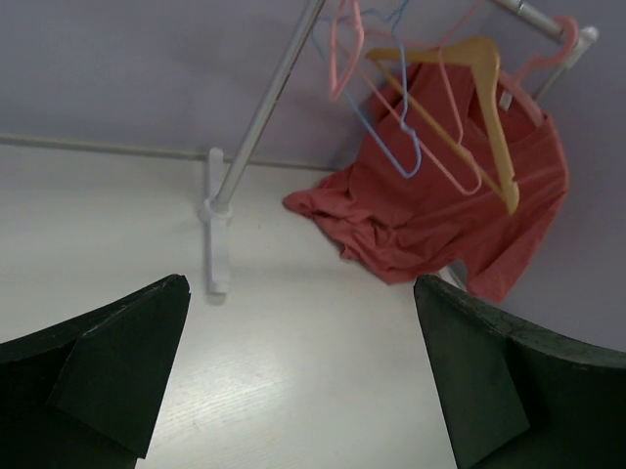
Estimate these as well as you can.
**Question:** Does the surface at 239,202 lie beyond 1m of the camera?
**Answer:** no

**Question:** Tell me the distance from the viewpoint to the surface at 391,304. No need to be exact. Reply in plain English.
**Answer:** 0.76m, roughly.

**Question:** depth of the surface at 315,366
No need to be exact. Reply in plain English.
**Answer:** Maybe 0.58m.

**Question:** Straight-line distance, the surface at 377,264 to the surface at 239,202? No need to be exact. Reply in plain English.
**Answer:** About 0.31m.

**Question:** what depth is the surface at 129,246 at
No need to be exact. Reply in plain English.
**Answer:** It's about 0.58m away.

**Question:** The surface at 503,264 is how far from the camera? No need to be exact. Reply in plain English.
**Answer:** I'd say 0.69m.

